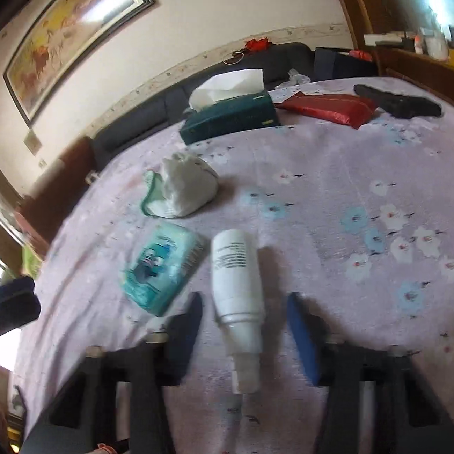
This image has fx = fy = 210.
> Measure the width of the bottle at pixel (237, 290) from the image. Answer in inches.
about 1.1 in
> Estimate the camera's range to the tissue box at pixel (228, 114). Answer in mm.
about 261 mm
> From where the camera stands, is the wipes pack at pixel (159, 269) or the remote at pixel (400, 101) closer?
the wipes pack
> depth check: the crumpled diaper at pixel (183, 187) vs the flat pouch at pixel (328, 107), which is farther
the flat pouch
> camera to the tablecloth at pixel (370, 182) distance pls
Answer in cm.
about 16.1 cm
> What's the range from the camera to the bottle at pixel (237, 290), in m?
about 0.112 m
